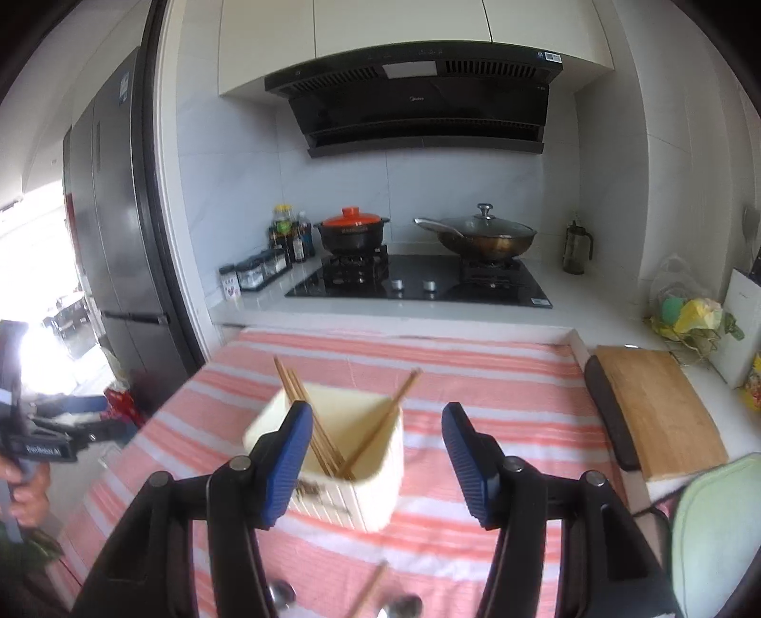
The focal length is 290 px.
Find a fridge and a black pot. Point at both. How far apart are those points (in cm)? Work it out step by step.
Fridge: pixel (138, 286), depth ≈ 81.3 cm
Black pot: pixel (352, 239), depth ≈ 87.2 cm
Offset across the image ≈ 81.6 cm
Depth offset = 87.2 − 81.3 = 5.9 cm
Total distance = √(offset across the image² + depth offset²) = √(81.6² + 5.9²) = 81.8 cm
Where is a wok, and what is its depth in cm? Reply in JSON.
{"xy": [484, 236], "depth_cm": 69.9}
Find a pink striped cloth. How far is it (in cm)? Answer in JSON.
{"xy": [521, 393], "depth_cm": 48.8}
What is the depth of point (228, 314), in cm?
81.9
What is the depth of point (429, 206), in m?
1.07
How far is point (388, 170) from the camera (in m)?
1.04
